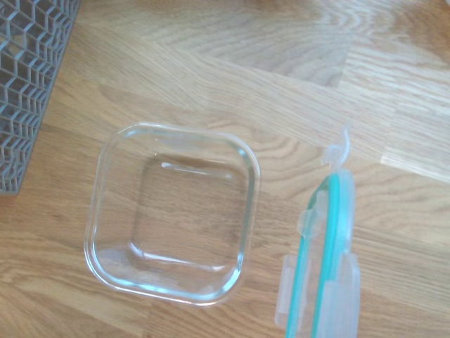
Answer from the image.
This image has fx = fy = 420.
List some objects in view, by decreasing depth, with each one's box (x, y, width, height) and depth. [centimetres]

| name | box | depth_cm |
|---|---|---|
| square glass container | [84, 123, 176, 183] | 37.5 |
| gray plastic basket | [0, 0, 79, 194] | 36.6 |

